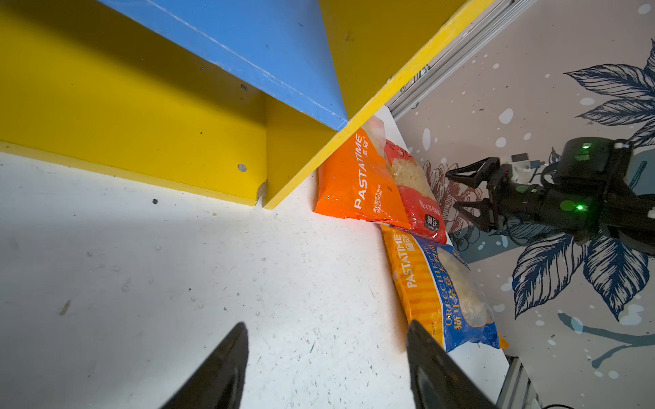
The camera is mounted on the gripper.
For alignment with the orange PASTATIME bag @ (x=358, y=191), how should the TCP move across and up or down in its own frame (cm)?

5.3 cm to the right / 5.8 cm down

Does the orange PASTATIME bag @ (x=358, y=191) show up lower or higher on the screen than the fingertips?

higher

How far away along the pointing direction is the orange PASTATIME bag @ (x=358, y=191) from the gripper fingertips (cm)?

25.5 cm

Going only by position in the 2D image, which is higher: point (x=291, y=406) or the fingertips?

the fingertips

